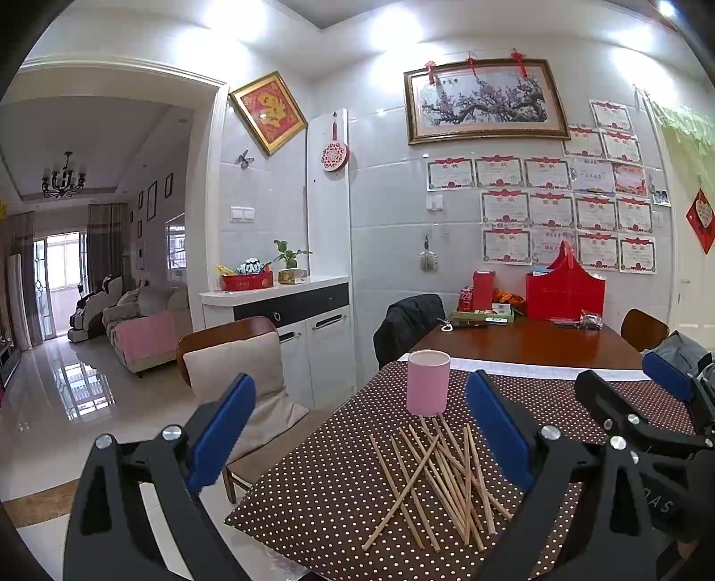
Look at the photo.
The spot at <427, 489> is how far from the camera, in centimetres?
approximately 30 cm
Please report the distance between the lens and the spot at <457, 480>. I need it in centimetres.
approximately 31 cm
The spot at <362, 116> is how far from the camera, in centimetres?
approximately 161 cm
